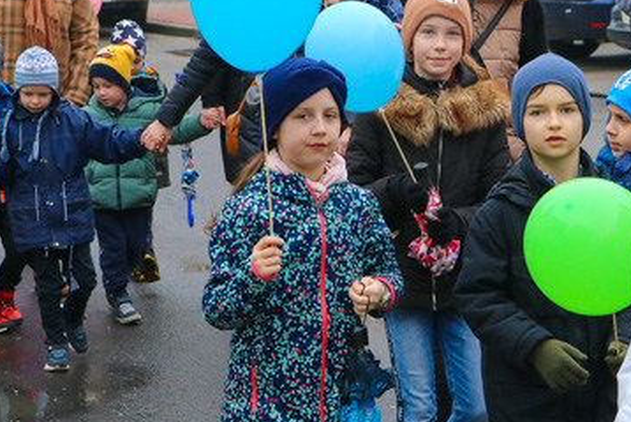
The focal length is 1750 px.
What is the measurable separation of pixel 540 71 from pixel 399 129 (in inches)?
29.5

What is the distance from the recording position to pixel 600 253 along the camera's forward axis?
3952 millimetres

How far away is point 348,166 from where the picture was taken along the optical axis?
17.6 ft

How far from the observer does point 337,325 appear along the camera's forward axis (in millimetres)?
4491

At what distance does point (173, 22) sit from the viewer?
23.7m

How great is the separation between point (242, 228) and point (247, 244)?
4 centimetres

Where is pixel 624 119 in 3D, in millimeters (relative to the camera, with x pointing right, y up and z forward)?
(897, 266, 5080)

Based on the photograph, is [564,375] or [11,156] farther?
[11,156]

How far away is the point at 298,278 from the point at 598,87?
12185 mm

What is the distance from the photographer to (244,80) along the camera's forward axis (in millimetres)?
8150

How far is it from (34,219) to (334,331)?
143 inches

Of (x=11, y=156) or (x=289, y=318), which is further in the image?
(x=11, y=156)

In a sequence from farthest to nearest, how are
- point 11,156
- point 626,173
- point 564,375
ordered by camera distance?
point 11,156 > point 626,173 > point 564,375

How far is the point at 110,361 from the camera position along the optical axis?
8114 mm

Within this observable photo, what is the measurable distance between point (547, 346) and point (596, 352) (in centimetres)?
27

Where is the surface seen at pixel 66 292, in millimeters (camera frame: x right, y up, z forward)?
(-1186, -386, 8313)

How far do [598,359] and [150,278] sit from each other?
5.25 m

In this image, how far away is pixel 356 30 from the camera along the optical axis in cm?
518

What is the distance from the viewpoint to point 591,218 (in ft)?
13.0

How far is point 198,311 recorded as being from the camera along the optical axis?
29.4ft

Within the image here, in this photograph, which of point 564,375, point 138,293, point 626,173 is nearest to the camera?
point 564,375

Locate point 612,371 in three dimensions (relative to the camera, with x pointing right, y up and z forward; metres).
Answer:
(0.77, -0.41, 4.52)

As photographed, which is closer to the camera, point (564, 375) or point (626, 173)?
point (564, 375)
